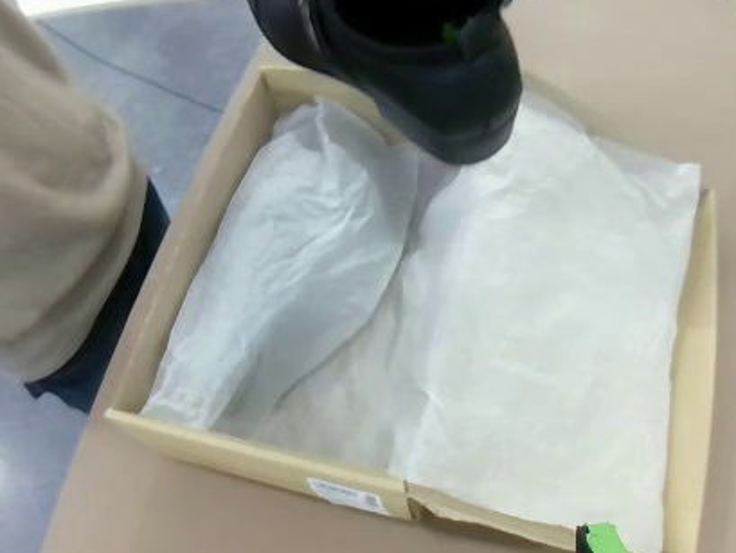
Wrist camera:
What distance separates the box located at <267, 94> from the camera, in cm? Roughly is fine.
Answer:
Estimated at 56 cm.
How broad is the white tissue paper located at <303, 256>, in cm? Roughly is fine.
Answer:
Close to 14 cm.
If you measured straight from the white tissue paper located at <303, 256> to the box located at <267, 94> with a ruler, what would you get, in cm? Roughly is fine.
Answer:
Around 19 cm, point to point.
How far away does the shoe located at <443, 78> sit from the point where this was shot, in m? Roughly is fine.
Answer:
0.31 m.
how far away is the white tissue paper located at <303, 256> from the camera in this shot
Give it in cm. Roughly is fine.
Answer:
That's 48 cm.
